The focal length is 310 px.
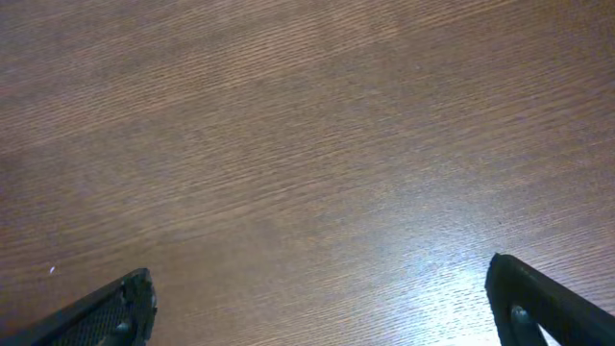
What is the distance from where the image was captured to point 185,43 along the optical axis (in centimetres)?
24.1

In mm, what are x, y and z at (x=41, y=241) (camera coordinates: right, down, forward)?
(-210, 56, 246)

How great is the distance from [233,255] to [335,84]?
0.16 metres

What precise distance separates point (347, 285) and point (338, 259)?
23 mm

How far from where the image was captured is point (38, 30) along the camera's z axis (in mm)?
239

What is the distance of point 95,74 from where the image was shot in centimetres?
24.1

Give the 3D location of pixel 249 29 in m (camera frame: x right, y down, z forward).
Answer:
(-0.043, -0.110, 0.241)

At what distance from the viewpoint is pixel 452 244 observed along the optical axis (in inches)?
9.88

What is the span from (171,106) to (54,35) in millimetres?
105

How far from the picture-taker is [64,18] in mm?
238

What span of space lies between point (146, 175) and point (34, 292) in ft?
0.43

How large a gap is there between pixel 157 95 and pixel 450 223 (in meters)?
0.25

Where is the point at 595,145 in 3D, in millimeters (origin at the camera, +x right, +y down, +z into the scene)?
(234, -21, 249)

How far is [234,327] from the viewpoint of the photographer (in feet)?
0.83

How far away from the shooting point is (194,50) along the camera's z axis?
0.24 meters

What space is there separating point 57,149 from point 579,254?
42.9cm

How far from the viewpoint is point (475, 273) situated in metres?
0.25

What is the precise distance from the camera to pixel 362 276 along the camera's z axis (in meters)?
0.25
